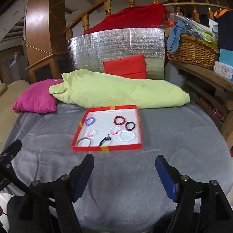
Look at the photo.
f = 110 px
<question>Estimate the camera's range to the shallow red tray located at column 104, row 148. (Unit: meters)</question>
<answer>0.371 m.</answer>
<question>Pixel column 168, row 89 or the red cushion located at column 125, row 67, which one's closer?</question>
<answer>Pixel column 168, row 89.</answer>
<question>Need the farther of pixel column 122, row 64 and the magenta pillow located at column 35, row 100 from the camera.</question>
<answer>Pixel column 122, row 64.</answer>
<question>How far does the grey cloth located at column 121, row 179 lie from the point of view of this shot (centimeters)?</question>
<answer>28.4 cm.</answer>
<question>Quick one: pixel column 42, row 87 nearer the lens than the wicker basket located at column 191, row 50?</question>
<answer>No.</answer>
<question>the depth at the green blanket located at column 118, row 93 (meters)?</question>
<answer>0.587 m.</answer>
